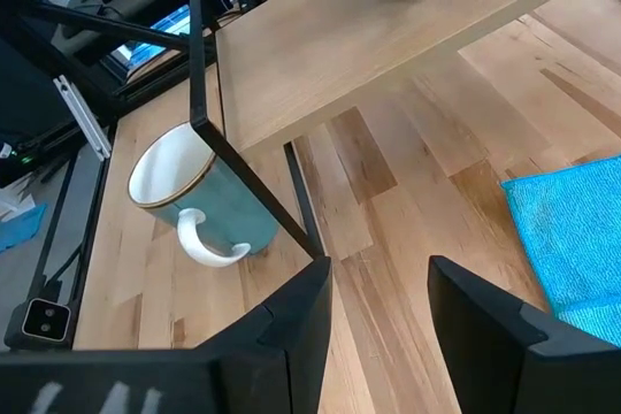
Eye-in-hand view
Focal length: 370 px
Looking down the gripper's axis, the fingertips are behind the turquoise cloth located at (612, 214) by 155 mm.
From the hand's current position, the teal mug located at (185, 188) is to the left.
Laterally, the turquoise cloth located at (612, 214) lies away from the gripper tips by 180 mm right.
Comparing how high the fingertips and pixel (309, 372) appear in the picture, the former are higher.
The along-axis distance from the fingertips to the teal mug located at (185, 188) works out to 182 mm.
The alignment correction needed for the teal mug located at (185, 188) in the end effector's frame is 139 mm left and 31 mm down.
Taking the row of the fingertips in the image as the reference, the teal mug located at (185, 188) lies above it.
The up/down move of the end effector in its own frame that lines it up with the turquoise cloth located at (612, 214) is 43 mm down.
